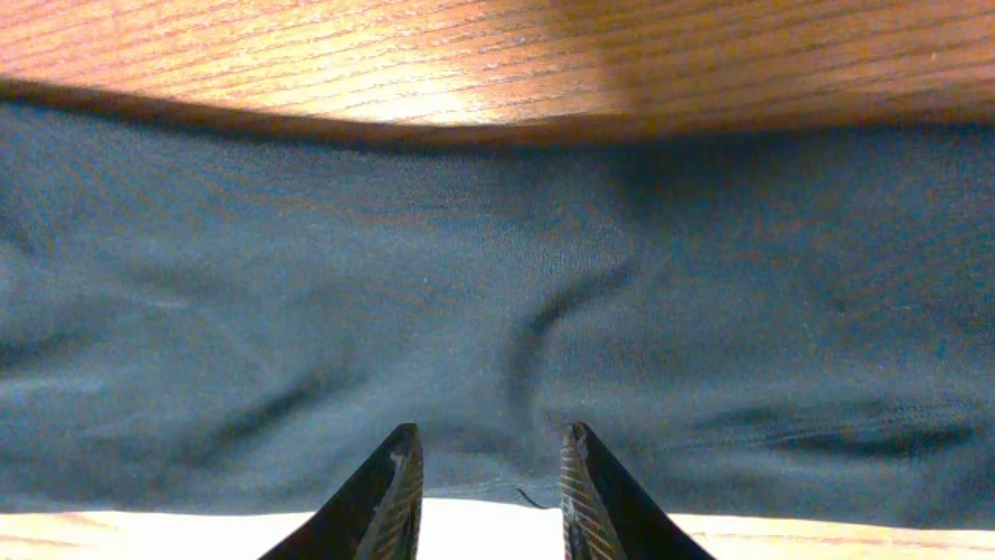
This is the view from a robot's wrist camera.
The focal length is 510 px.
How far must the jaws travel forward to reach the level of the black cloth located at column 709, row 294? Answer in inches.
=> 2.6 inches.
Where is the black cloth left-right relative to the gripper fingers, and how far? Answer in inches.
=> 2.6 inches right.
